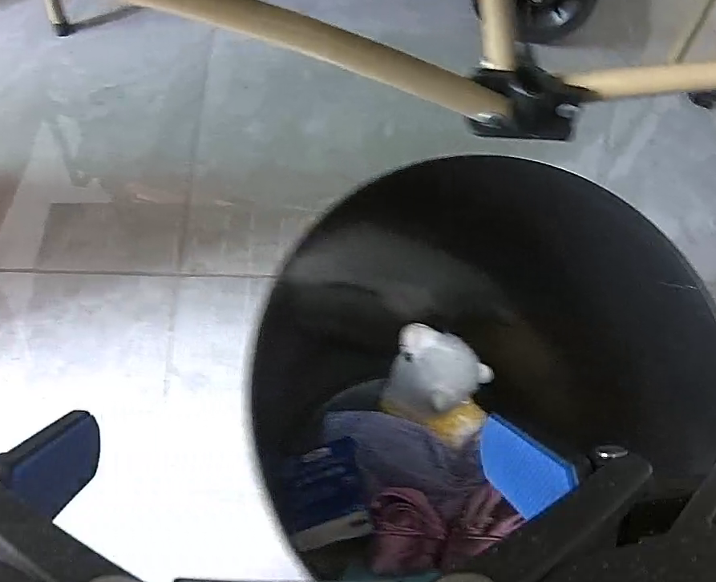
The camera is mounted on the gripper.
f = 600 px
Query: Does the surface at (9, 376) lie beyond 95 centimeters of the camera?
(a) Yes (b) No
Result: (b) No
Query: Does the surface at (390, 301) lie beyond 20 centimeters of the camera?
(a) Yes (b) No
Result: (a) Yes
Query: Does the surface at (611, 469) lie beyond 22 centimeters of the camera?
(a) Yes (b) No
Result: (b) No
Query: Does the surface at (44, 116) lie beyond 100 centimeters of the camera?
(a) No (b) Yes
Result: (a) No
